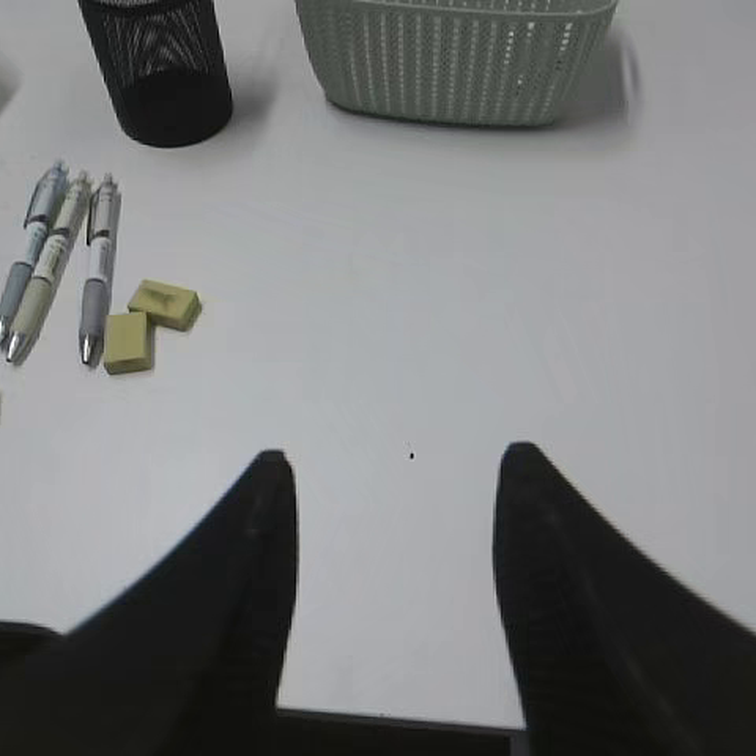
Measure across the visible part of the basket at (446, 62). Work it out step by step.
Actual span ≈ 16.5 cm
Edge pixels: (312, 63), (586, 63)
Span in pixels = 586 - 312 = 274 px
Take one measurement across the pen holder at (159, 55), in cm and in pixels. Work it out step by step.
Actual span ≈ 7.1 cm
Edge pixels: (104, 78), (223, 54)
Span in pixels = √((223 - 104)² + (78 - 54)²) = 121 px
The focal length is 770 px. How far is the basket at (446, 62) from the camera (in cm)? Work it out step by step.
Distance = focal length × actual span / span in pixels = 770 × 16.5 / 274 = 46.4 cm
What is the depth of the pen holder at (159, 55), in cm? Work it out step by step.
Distance = focal length × actual span / span in pixels = 770 × 7.1 / 121 = 45.2 cm
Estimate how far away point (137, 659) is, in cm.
6.7
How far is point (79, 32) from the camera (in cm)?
55.9
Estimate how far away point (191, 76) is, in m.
0.46
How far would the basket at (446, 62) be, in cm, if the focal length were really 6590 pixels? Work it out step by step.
Distance = focal length × actual span / span in pixels = 6590 × 16.5 / 274 = 396.8 cm
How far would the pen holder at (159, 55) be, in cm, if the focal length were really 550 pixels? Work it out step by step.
Distance = focal length × actual span / span in pixels = 550 × 7.1 / 121 = 32.3 cm
